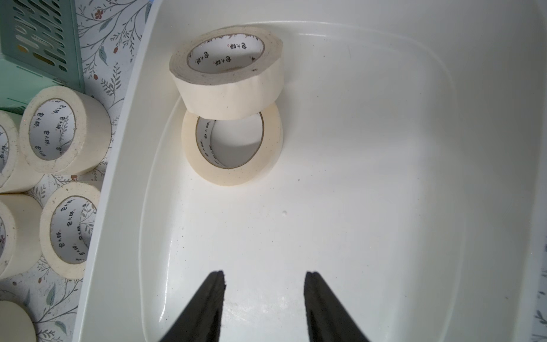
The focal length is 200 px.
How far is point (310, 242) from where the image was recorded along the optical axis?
0.793 feet

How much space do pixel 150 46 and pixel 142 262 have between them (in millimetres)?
228

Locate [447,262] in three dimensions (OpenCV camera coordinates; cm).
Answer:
(18.3, 9.0, 21.6)

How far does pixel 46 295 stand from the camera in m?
0.29

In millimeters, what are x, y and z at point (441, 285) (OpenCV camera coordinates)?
(171, 109, 209)

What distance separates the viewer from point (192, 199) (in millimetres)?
268

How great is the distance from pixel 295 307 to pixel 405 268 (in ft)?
0.43

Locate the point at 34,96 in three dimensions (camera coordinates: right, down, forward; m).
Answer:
(-0.346, -0.101, 0.275)

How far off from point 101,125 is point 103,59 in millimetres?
109

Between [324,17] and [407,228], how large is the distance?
24.6 centimetres

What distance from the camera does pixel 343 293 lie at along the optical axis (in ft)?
0.77

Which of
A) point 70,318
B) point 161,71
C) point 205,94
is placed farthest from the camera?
point 70,318

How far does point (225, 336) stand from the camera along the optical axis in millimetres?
248

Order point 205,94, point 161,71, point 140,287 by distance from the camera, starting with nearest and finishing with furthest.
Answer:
point 205,94
point 161,71
point 140,287

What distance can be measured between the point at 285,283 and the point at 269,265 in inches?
1.09

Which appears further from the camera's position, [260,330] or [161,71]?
[260,330]

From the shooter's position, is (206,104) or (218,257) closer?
(206,104)

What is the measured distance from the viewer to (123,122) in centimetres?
19.2

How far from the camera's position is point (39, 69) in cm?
25.8

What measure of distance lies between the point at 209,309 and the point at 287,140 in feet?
0.66

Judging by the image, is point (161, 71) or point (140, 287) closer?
point (161, 71)

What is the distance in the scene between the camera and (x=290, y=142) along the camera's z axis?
0.25 m

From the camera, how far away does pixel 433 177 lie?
23.0 cm
